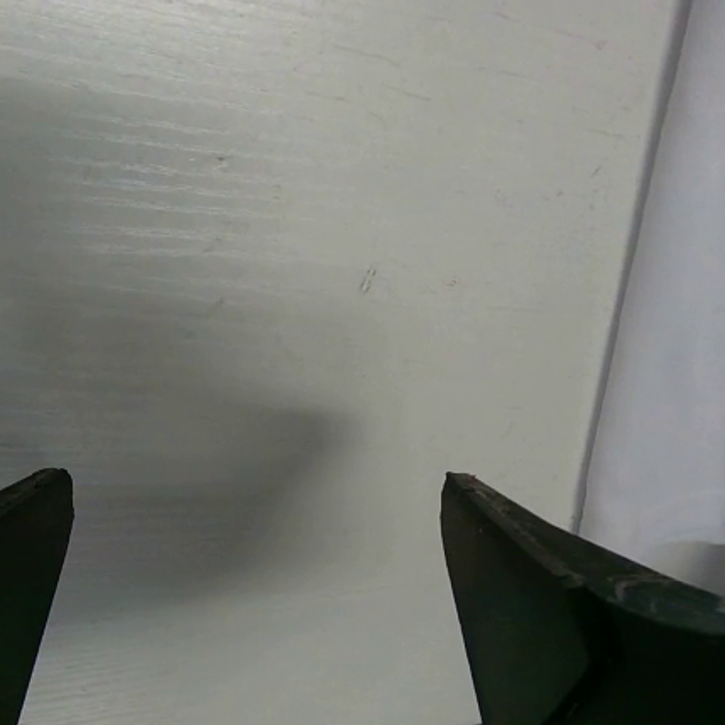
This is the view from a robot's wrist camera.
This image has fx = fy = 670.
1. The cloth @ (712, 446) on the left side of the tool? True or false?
false
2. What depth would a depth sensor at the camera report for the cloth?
10.0 in
